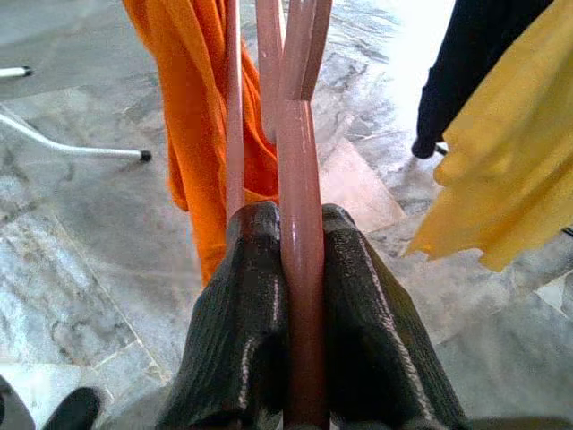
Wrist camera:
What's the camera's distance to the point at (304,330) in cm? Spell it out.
six centimetres
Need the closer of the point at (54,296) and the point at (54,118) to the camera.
the point at (54,296)
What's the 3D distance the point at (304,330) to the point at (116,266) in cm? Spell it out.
eighty-five centimetres
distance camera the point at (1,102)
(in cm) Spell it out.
one hundred six centimetres
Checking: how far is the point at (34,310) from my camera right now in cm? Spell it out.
seventy-four centimetres
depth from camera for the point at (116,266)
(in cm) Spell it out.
eighty-one centimetres
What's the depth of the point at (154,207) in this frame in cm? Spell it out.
ninety-one centimetres
